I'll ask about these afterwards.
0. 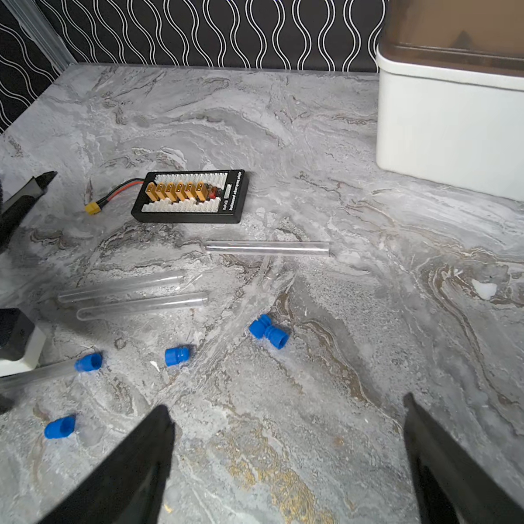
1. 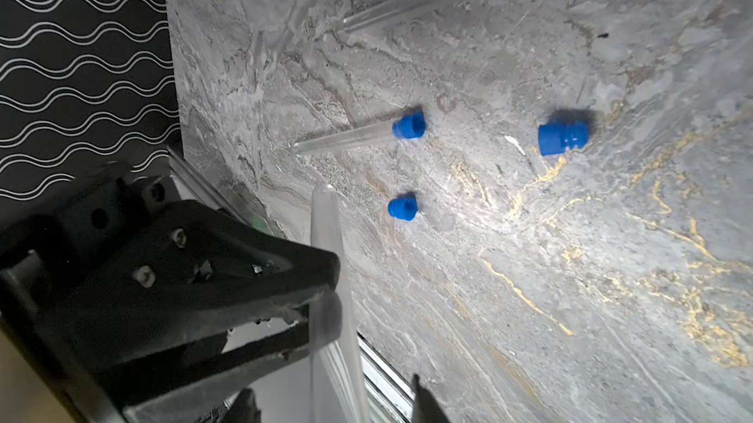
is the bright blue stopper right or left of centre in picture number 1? right
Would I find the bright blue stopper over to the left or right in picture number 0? left
